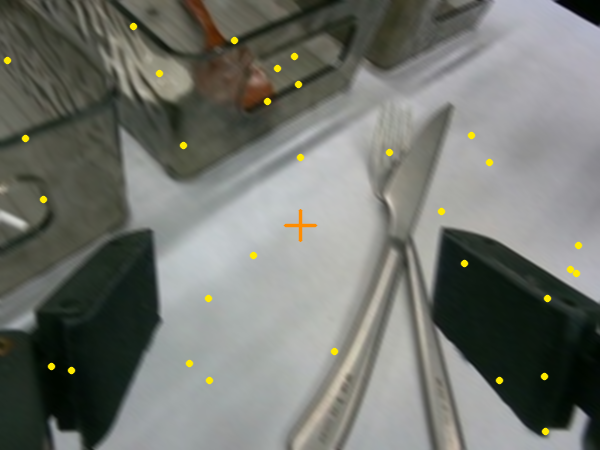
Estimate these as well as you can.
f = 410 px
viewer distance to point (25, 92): 20.8 centimeters.
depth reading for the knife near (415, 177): 23.8 centimeters.
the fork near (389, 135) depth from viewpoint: 26.5 centimeters.
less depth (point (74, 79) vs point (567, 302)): Point (567, 302).
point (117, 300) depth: 7.2 centimeters.
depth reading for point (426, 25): 28.6 centimeters.
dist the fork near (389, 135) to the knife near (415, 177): 4.1 centimeters.
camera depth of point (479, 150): 28.3 centimeters.
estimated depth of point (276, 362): 17.2 centimeters.
